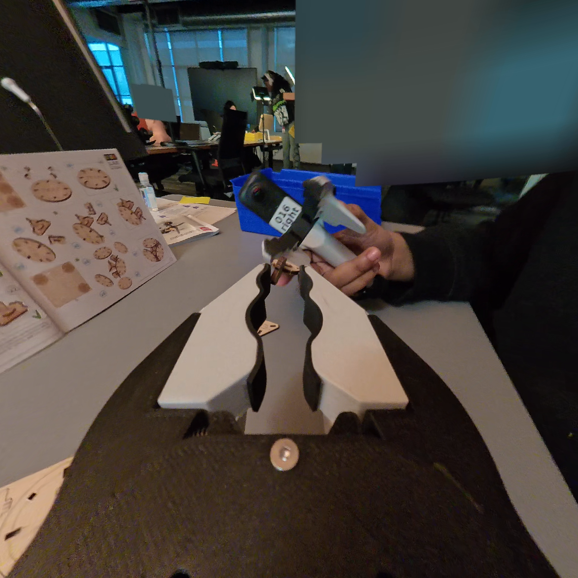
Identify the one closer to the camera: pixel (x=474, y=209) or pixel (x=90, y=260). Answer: pixel (x=90, y=260)
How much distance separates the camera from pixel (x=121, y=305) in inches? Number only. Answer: 11.8
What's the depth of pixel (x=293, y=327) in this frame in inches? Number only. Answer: 11.1
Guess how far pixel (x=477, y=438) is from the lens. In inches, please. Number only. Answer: 2.2
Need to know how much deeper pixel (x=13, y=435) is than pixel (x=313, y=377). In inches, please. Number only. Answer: 3.8
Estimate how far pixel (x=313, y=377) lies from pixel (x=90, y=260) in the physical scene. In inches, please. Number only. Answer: 12.7
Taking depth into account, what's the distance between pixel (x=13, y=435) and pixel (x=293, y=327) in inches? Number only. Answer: 9.3
